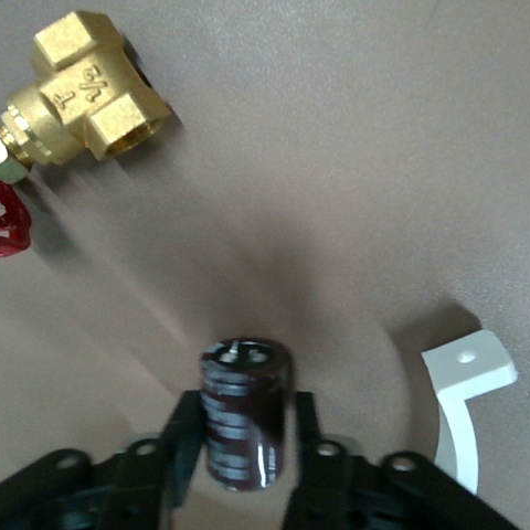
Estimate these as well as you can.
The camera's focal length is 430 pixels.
(1) Which direction, right or left in the image, do you nudge the electrolytic capacitor to move it nearer the white curved plastic clip?
(A) left
(B) right
Solution: B
(2) Does a leftward nudge carry the white curved plastic clip toward the centre or away from the centre of the image?
(A) away from the centre
(B) toward the centre
Solution: B
